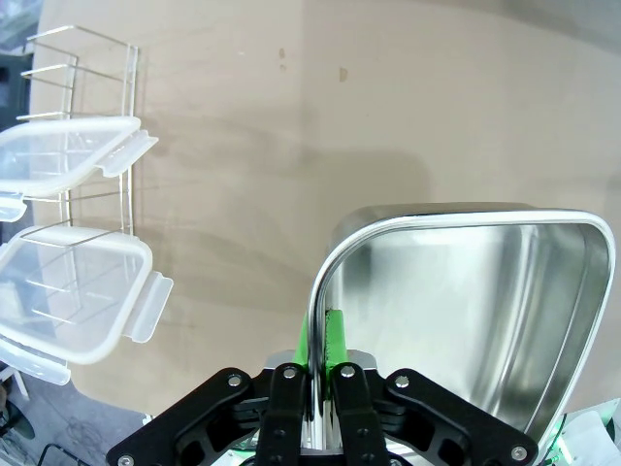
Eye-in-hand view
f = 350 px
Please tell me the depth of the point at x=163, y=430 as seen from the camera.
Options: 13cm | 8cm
8cm

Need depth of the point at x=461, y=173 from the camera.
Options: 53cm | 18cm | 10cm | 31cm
31cm

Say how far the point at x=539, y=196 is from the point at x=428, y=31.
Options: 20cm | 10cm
20cm

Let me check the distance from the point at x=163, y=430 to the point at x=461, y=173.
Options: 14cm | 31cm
31cm

